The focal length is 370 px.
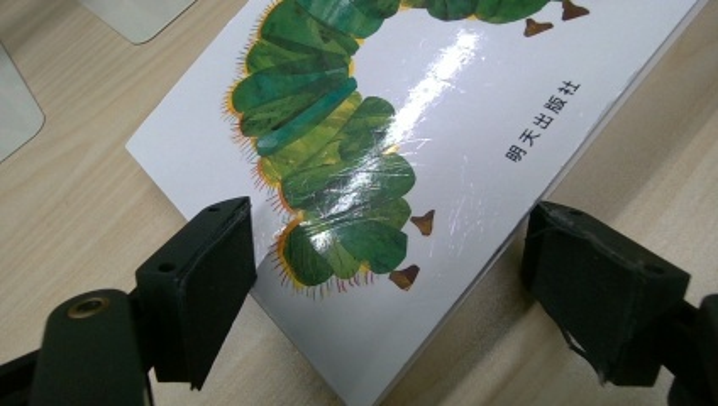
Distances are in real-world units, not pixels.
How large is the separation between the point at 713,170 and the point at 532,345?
0.075 metres

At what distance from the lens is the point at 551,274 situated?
80 mm

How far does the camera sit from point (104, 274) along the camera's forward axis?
13.8 centimetres

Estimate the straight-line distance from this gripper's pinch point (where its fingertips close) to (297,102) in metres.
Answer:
0.049

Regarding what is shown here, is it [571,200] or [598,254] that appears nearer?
[598,254]

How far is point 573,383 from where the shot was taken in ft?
0.301

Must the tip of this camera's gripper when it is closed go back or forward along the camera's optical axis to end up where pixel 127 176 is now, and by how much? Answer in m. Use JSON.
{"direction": "forward", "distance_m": 0.046}

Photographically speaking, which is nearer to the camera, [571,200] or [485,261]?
[485,261]

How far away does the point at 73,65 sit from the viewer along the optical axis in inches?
8.09

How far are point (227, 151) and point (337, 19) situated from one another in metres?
0.059

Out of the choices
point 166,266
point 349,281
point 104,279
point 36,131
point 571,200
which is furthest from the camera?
point 36,131

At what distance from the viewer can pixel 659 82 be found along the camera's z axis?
123 millimetres

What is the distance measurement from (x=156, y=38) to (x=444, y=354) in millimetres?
212

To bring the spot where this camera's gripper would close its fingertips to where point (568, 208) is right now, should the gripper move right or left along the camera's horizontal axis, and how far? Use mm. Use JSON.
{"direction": "right", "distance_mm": 36}

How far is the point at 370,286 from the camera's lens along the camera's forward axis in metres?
0.082

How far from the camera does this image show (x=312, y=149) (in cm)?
10.4

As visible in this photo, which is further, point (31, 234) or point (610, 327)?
point (31, 234)

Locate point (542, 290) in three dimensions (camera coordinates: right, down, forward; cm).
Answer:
(4.2, 2.0, 8.3)

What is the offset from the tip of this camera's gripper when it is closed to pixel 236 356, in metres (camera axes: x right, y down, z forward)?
(-0.048, 0.041, 0.001)

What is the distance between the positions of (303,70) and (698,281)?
0.128m

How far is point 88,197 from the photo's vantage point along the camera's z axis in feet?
0.519

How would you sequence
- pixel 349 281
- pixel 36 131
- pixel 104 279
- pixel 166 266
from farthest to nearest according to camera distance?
pixel 36 131 > pixel 104 279 > pixel 349 281 > pixel 166 266

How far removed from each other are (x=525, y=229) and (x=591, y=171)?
32 mm

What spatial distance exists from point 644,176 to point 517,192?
0.061 m

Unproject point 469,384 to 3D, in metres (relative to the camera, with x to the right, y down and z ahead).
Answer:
(0.030, 0.048, 0.097)

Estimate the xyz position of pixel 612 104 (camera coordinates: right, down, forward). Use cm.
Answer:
(5.6, -2.1, 7.9)

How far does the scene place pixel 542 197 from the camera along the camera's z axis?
0.079 m
